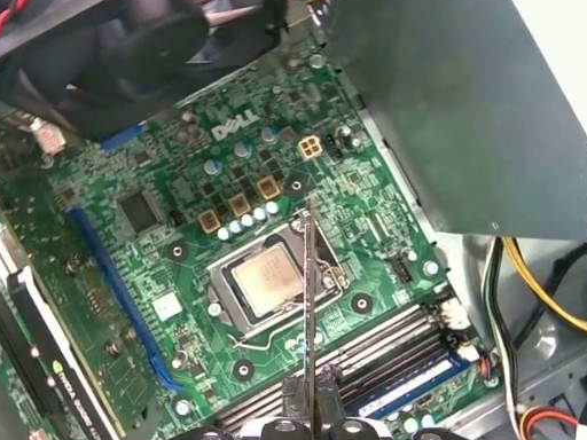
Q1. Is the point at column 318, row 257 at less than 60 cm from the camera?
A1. Yes

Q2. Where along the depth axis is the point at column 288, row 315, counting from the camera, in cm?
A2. 24.9 cm

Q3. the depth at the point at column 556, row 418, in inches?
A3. 9.0 in

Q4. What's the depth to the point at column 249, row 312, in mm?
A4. 247 mm

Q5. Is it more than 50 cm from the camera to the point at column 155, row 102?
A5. No

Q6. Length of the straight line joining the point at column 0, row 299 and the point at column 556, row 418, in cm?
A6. 29.6 cm

